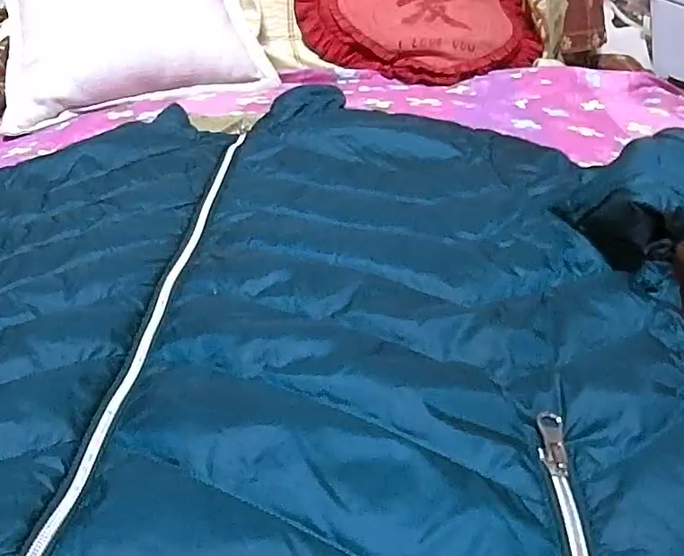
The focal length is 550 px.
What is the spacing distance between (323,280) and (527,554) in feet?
0.519

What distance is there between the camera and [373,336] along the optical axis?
22.4 centimetres

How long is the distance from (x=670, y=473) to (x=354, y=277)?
16.5 centimetres

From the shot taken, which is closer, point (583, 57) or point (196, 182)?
point (196, 182)

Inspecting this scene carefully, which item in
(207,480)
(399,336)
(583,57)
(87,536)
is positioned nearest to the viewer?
(87,536)

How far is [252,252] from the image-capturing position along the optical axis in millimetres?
299

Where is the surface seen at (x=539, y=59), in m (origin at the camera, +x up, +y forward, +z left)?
(0.436, 0.950, -0.369)

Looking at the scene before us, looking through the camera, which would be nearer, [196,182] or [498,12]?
[196,182]

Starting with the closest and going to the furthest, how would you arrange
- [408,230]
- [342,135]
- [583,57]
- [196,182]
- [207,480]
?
1. [207,480]
2. [408,230]
3. [196,182]
4. [342,135]
5. [583,57]

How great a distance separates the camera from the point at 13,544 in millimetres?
137

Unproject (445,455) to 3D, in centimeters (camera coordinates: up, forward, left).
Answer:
(-5.7, 17.3, -3.5)

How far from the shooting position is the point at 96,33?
0.741 meters

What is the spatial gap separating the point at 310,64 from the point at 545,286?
0.826 meters

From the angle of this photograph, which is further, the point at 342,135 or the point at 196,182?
the point at 342,135

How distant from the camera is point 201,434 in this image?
0.177 metres

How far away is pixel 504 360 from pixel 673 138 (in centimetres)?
23.7

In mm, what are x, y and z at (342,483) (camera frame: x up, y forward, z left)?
(-62, 158, 0)

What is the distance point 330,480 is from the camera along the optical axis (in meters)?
0.158

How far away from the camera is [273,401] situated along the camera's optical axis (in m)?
0.189

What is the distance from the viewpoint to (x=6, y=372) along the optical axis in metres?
0.213

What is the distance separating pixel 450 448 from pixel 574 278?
0.484ft

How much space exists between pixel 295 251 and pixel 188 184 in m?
0.143

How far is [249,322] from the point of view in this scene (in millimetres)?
235
